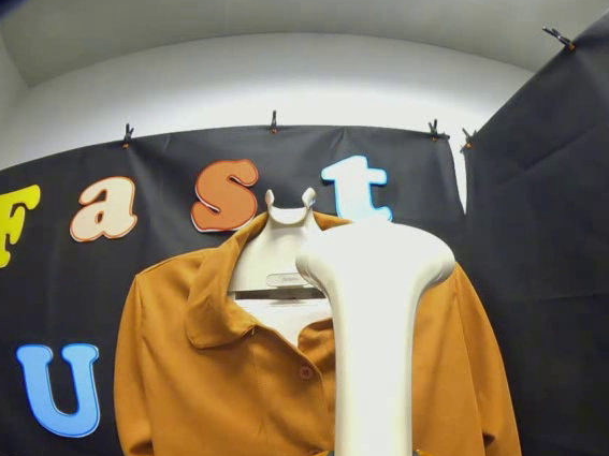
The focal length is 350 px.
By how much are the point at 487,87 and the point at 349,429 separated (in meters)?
1.89

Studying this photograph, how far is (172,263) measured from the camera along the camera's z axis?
0.40m

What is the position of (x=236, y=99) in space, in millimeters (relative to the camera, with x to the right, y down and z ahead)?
(-272, -564, 1237)

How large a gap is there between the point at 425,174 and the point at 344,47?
2.871 feet

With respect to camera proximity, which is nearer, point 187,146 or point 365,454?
point 365,454

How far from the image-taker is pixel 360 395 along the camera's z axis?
0.370ft

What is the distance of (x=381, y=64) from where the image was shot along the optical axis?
1.44m

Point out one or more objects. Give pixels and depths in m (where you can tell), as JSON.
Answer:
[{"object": "white hanger form", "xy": [276, 251]}, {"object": "white garment steamer", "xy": [372, 383], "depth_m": 0.115}, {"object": "orange-brown shirt", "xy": [220, 394], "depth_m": 0.309}]

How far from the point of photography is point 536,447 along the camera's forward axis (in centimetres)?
54.6

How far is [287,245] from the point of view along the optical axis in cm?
40.3

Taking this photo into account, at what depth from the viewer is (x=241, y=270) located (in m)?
0.38

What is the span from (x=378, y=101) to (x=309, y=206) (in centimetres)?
107.8

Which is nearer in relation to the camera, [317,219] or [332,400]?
[332,400]

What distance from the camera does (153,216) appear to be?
0.99 m

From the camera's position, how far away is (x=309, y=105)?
125.3 cm

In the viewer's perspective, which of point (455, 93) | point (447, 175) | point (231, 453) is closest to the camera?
point (231, 453)

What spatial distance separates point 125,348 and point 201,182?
772mm

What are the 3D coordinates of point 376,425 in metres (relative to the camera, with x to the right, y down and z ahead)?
(0.023, 0.079, 0.103)
